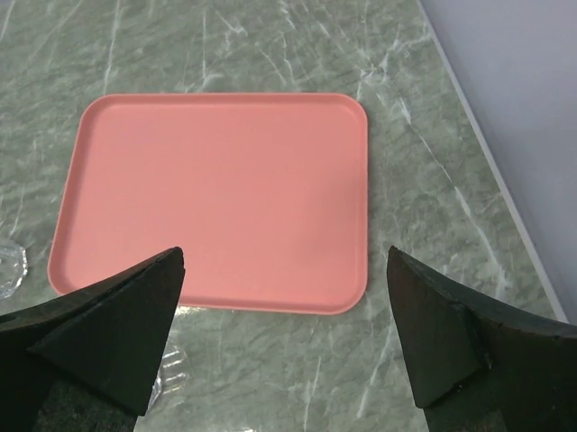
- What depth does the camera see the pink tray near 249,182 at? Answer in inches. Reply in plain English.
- The distance from the camera to the pink tray near 249,182 is 14 in.
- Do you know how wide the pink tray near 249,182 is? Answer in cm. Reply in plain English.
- In reality, the pink tray near 249,182 is 31 cm wide.
